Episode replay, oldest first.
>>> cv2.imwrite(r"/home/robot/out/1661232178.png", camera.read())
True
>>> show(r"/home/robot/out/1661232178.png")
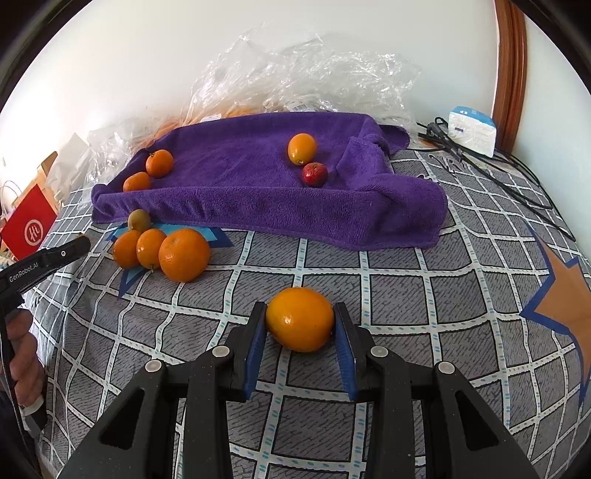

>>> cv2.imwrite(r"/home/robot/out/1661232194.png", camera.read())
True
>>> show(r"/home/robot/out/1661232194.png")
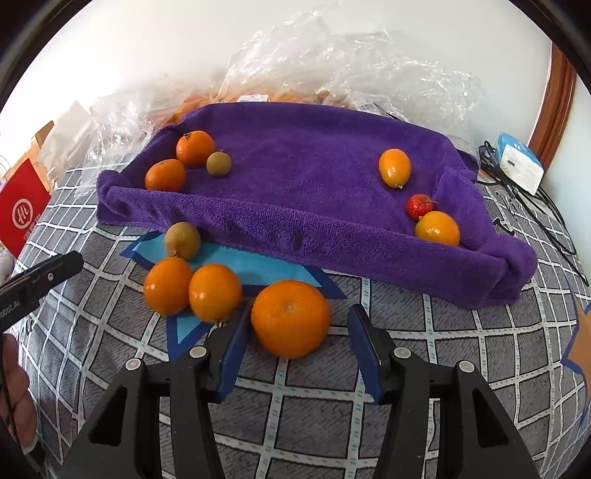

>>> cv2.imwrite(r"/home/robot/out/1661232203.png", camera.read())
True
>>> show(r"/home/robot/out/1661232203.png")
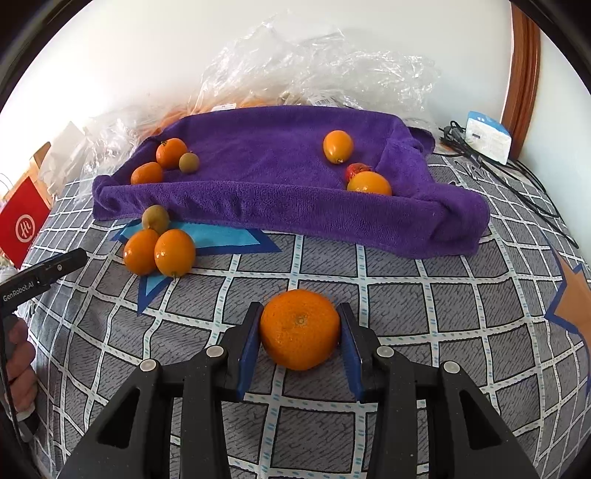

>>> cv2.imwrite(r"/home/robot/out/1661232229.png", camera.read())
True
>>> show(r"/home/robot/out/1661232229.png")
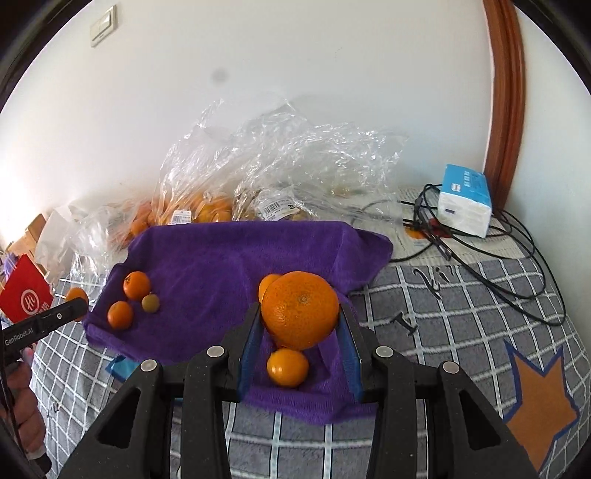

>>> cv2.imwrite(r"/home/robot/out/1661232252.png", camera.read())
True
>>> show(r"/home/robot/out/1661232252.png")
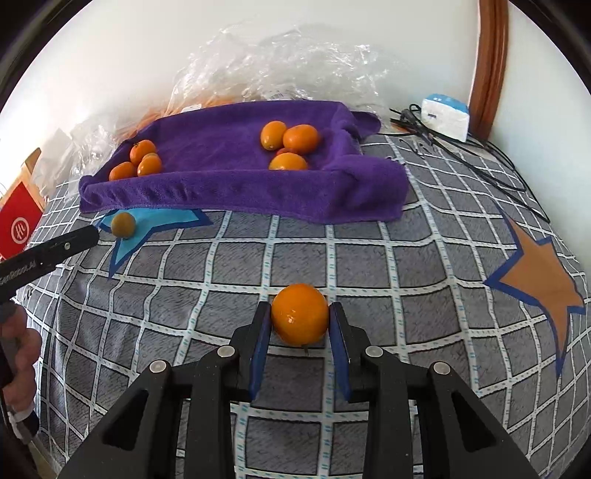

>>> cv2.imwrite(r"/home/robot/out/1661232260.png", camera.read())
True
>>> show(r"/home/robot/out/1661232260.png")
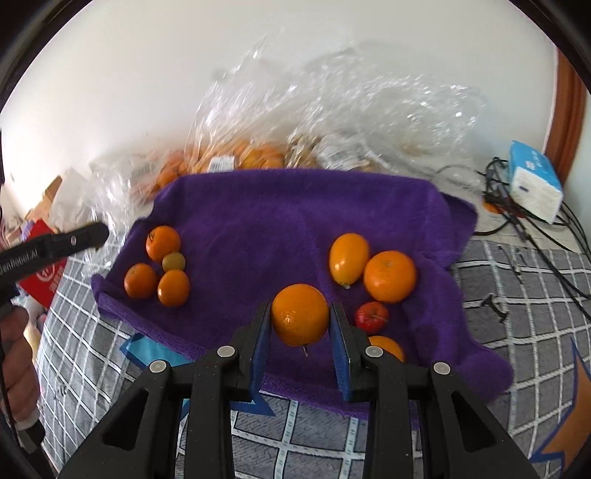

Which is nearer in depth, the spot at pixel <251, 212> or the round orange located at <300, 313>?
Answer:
the round orange located at <300, 313>
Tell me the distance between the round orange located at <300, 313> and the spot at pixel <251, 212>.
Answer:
roughly 177 millimetres
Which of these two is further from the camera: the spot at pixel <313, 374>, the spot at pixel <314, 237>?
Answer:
the spot at pixel <314, 237>
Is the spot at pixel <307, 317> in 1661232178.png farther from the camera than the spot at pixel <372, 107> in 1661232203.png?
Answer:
no
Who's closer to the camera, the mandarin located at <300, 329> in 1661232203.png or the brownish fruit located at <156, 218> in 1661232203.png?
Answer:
the mandarin
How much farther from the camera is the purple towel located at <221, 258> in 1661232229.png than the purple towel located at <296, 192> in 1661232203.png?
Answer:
160 millimetres
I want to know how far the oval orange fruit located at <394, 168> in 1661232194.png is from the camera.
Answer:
roughly 178 millimetres
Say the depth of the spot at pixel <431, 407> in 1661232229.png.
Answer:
roughly 57 millimetres
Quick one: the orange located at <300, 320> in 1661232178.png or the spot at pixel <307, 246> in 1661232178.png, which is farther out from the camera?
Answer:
the spot at pixel <307, 246> in 1661232178.png
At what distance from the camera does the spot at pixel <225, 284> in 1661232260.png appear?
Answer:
roughly 199 millimetres
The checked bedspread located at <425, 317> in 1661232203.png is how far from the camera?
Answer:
roughly 117 millimetres
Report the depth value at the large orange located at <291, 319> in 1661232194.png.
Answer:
roughly 99 millimetres
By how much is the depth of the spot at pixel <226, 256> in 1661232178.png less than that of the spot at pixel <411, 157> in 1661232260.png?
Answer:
90 millimetres
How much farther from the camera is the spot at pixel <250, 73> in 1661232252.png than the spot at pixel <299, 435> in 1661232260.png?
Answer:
217 millimetres
